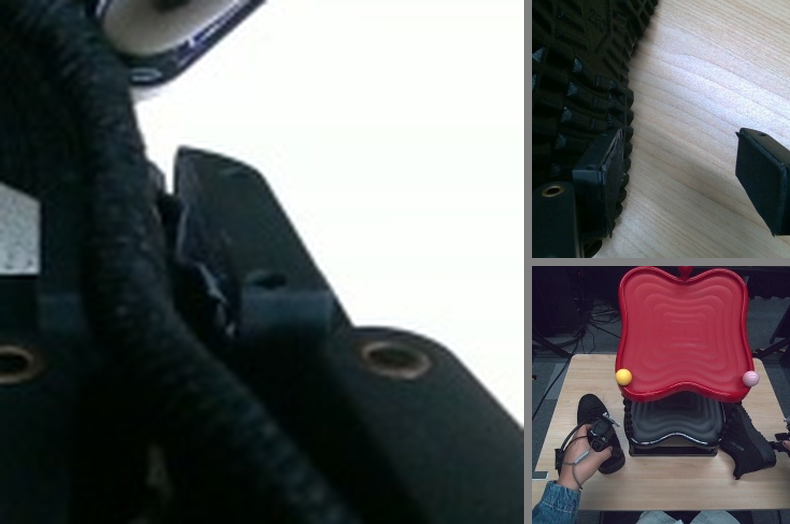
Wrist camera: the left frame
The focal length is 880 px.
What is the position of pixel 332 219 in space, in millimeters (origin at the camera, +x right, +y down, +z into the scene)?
(12, -8, 174)

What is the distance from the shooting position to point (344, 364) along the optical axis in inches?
3.20

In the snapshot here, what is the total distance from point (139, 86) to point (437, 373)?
89 millimetres

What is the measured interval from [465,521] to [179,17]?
0.087 m

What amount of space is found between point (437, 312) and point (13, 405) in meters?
0.126

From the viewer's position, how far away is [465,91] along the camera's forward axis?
187 mm

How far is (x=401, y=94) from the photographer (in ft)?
0.593

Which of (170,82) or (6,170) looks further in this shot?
(170,82)

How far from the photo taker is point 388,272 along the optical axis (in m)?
0.179

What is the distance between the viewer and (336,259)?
6.86 inches

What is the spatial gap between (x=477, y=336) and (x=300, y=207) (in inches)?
1.82

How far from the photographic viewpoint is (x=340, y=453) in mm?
75

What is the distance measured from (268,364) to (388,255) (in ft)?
0.311

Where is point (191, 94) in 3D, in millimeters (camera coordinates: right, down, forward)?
(-13, -31, 161)

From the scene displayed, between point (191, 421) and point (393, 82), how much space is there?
0.124 metres

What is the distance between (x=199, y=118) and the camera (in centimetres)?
16.2

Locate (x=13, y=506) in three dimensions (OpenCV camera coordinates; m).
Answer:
(-0.017, 0.017, 0.059)

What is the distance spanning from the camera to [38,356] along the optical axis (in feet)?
0.251

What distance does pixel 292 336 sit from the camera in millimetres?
88
